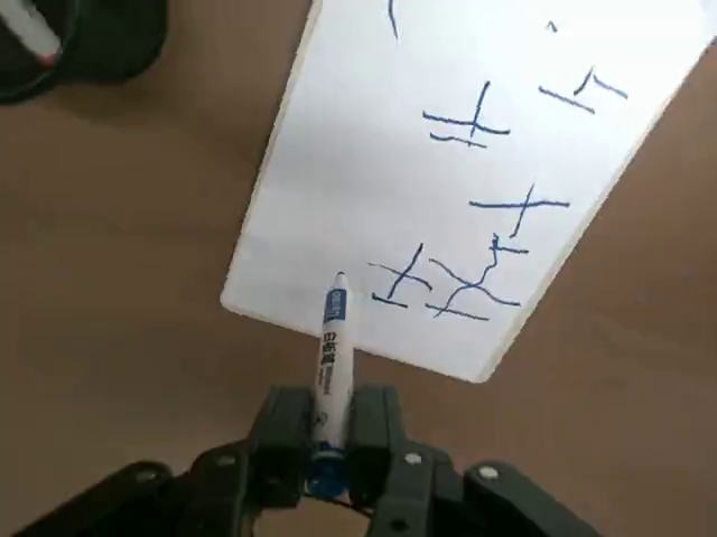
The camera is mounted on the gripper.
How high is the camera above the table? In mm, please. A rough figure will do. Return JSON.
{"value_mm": 275}
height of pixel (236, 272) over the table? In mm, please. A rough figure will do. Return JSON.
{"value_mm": 0}
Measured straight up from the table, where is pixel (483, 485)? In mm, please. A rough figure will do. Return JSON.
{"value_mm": 214}
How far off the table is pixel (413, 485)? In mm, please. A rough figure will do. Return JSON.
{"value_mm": 214}
